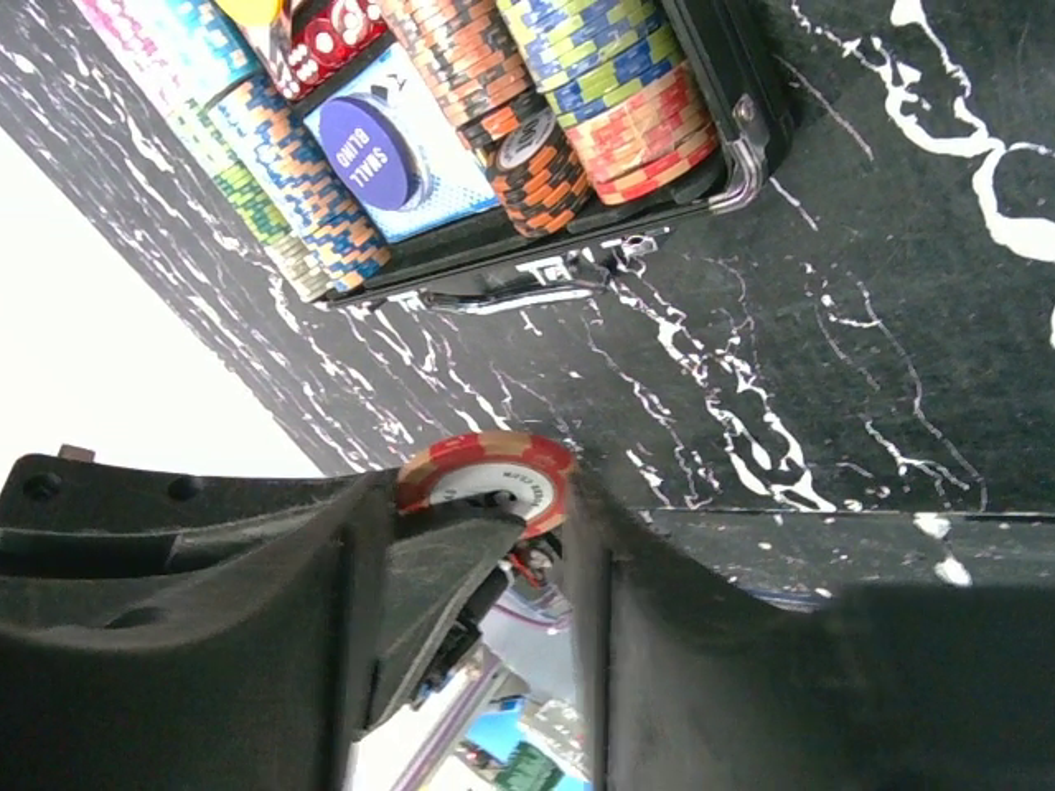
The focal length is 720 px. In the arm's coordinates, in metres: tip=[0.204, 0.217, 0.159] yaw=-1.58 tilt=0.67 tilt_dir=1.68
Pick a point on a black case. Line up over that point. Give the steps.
Black case: pixel (468, 267)
Going straight down, the gripper lands at: (474, 487)
Offset right in the picture ≈ -0.095 m
Offset up in the picture ≈ -0.076 m (measured parallel to the ground, though from here the point appears above the landing spot)
Picture right, in the arm's axes = (cos(yaw), sin(yaw)) = (cos(-1.58), sin(-1.58)) = (-0.009, -1.000)
Picture up, in the arm's axes = (-sin(yaw), cos(yaw)) = (1.000, -0.009)
Move = offset right × picture right + offset up × picture up = -0.095 × (-0.009, -1.000) + (-0.076) × (1.000, -0.009) = (-0.075, 0.096) m
New position = tip + move = (0.204, 0.217) + (-0.075, 0.096) = (0.129, 0.313) m
Length of the move = √((-0.075)² + 0.096²) = 0.122 m
Lined up to begin with (within 0.02 m)? 0.122 ≥ 0.02, so no
